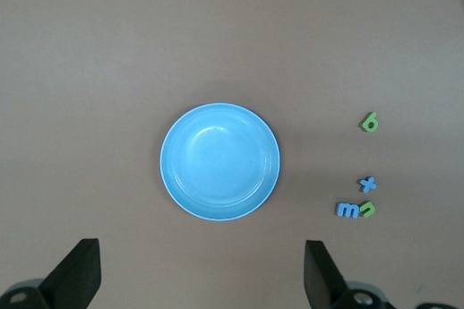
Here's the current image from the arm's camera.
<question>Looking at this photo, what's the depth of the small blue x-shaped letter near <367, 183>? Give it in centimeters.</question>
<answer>about 60.8 centimeters</answer>
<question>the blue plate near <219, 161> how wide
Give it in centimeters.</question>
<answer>about 19.8 centimeters</answer>
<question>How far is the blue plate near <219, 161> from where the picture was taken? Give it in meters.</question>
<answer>about 0.597 meters</answer>
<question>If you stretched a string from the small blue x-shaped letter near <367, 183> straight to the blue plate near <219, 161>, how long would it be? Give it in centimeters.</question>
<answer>about 26.3 centimeters</answer>
